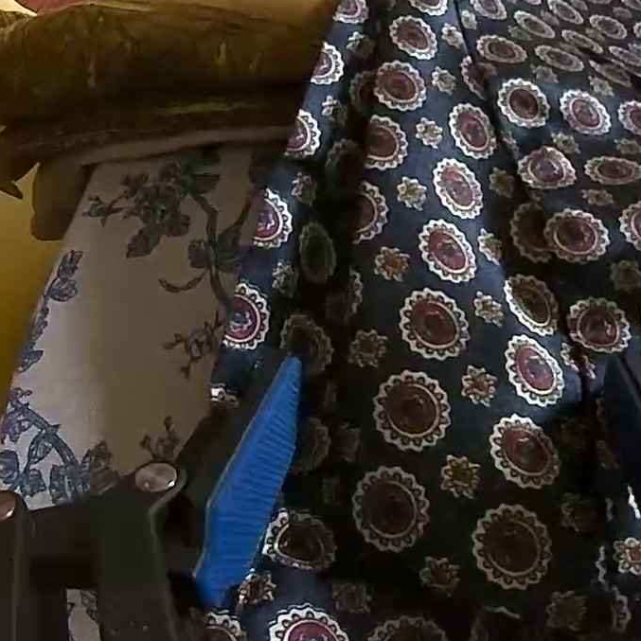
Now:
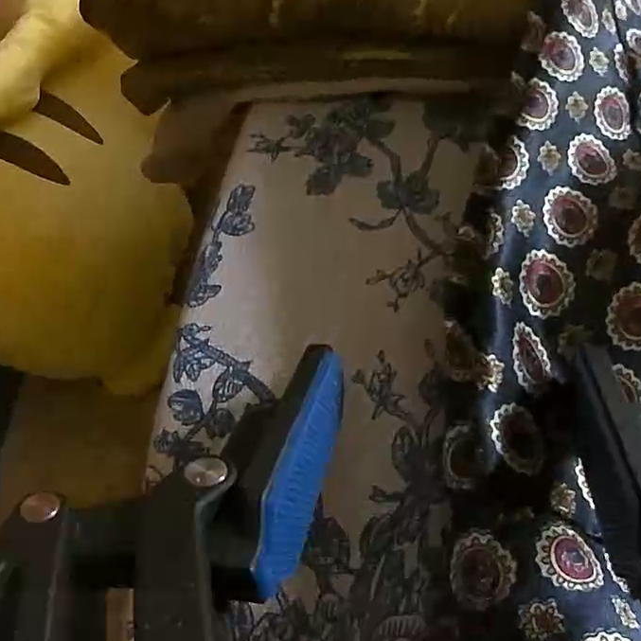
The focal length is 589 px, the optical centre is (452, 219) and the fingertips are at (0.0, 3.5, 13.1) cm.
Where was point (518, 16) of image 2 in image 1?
[315, 53]
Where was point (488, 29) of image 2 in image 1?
[295, 71]
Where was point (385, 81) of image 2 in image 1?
[210, 134]
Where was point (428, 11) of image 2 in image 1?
[230, 60]
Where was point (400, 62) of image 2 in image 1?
[217, 113]
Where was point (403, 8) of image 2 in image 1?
[206, 60]
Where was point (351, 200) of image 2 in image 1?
[164, 261]
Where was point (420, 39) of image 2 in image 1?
[234, 88]
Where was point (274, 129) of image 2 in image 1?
[109, 190]
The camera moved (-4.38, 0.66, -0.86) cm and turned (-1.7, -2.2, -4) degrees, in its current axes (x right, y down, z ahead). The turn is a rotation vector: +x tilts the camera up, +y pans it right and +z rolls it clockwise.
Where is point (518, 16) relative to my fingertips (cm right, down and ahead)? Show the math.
Match in image 1: (315, 53)
Lens distortion: small
Without the rotation = (315, 53) rotated by (1.7, 2.2, 4) degrees = (350, 27)
Parallax in x = 350 - 518 = -168 px
Pixels from centre = 350 - 452 = -102 px
Depth = (focal length * move right - pixels from centre * move ahead) / parallax = (589 * (-4.38) - (-102) * (-0.86)) / (-168) = (-2579.82 - 87.72) / (-168) = -2667.54 / (-168) = 15.9 cm
Right of the camera ~ 1.9 cm
Down from the camera ~ -5.8 cm
From the fingertips = (right, down, depth) - fingertips = (1.9, -5.8, 15.9) - (0.0, 3.5, 13.1) = (1.9, -9.3, 2.8) cm
Between the fingers? no
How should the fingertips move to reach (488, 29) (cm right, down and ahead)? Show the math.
Match in image 1: (295, 71)
Lens distortion: small
Without the rotation = (295, 71) rotated by (1.7, 2.2, 4) degrees = (329, 44)
Parallax in x = 329 - 488 = -159 px
Pixels from centre = 329 - 452 = -123 px
Depth = (focal length * move right - pixels from centre * move ahead) / parallax = (589 * (-4.38) - (-123) * (-0.86)) / (-159) = (-2579.82 - 105.78) / (-159) = -2685.6 / (-159) = 16.9 cm
Right of the camera ~ 1.1 cm
Down from the camera ~ -5.7 cm
From the fingertips = (right, down, depth) - fingertips = (1.1, -5.7, 16.9) - (0.0, 3.5, 13.1) = (1.1, -9.2, 3.8) cm
Between the fingers? no
